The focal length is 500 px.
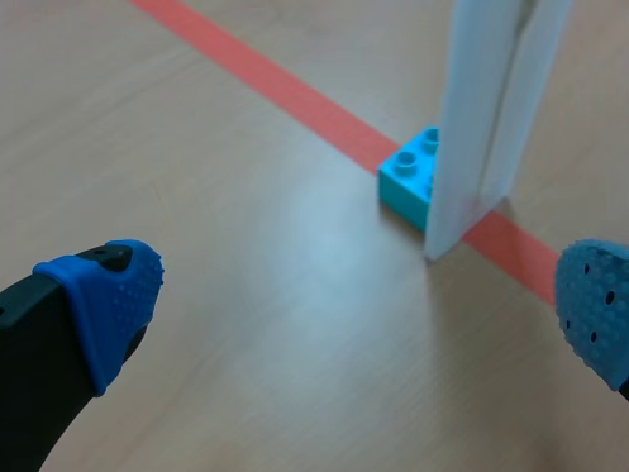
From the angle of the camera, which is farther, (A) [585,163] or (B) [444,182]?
(A) [585,163]

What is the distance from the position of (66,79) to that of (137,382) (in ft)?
0.57

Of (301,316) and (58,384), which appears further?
(301,316)

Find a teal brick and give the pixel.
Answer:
[410, 176]

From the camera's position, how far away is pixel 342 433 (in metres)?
0.16

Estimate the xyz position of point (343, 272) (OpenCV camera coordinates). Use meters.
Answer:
(0.011, 0.014, 0.190)

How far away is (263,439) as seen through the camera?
6.39 inches

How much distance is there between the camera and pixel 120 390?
0.17m

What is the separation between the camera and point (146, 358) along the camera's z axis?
0.18 m

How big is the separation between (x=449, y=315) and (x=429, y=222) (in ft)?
0.12

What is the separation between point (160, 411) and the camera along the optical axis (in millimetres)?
170

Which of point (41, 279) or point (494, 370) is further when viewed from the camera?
point (494, 370)

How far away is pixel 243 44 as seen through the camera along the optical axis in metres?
0.26

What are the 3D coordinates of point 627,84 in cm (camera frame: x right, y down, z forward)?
(14.5, -7.1, 22.8)

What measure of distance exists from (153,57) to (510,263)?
206 millimetres

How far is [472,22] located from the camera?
99 millimetres

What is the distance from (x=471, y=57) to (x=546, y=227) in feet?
0.36

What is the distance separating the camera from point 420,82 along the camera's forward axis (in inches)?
9.40
